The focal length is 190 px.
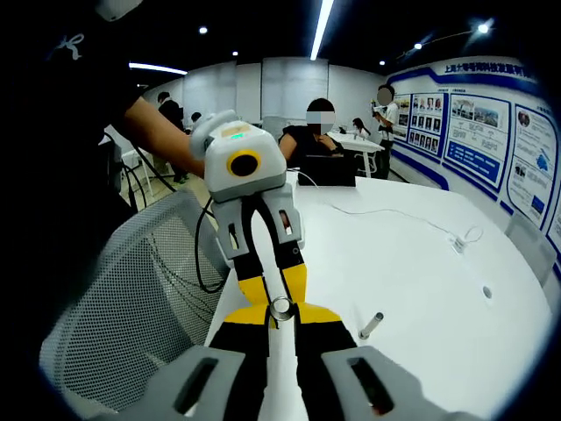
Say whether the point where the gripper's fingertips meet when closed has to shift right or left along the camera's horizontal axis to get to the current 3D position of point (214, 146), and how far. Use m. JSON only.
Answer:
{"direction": "left", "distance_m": 0.059}

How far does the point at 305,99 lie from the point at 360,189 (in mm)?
4214

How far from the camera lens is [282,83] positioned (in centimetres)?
365.1

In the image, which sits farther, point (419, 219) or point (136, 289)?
point (419, 219)

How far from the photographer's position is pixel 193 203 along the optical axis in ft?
0.93

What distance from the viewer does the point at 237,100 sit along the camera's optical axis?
388.6 centimetres

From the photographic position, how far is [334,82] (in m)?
3.50

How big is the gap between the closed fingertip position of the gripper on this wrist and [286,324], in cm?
13.9

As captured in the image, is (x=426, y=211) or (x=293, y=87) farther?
(x=293, y=87)

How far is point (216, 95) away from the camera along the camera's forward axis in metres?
3.81

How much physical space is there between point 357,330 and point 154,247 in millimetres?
317

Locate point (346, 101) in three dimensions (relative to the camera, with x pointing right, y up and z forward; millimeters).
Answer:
(1550, 2867, 3710)

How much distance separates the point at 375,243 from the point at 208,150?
38.9cm

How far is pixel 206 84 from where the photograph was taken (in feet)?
11.96

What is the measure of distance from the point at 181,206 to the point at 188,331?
0.677 ft

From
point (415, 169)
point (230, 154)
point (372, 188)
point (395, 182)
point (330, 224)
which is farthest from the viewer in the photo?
point (415, 169)

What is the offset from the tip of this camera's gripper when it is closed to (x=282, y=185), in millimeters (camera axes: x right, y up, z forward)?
(-5, 94, 58)

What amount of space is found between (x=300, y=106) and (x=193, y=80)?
3.09 meters

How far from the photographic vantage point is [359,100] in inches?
143.21

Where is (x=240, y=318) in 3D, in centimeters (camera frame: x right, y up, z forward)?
(-2.1, -5.0, 8.0)

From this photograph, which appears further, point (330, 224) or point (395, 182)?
point (395, 182)

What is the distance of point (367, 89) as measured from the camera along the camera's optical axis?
136.18 inches

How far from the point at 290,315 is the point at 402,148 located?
4.17 metres

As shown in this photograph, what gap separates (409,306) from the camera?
235 mm

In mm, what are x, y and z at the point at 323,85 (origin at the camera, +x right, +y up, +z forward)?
(956, 3219, 3591)

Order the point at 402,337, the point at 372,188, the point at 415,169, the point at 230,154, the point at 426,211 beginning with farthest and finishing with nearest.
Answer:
the point at 415,169, the point at 372,188, the point at 426,211, the point at 402,337, the point at 230,154

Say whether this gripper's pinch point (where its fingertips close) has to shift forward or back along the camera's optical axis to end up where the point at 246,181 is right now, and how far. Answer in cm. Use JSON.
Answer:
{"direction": "forward", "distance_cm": 3.7}
